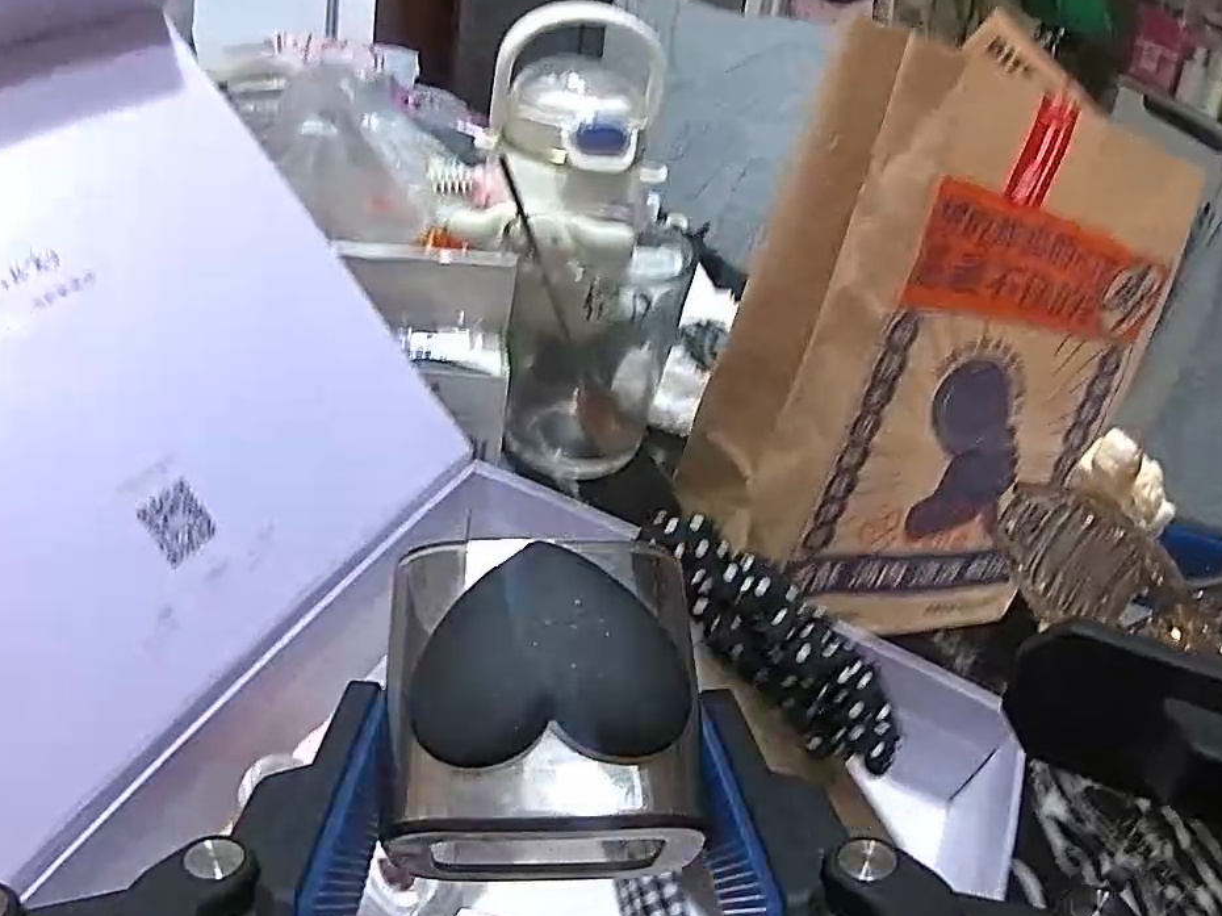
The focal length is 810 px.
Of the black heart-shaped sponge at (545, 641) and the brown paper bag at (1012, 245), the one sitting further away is the brown paper bag.
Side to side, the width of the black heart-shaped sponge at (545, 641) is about 3.3 cm.
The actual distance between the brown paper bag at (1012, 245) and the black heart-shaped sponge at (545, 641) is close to 21.3 cm.
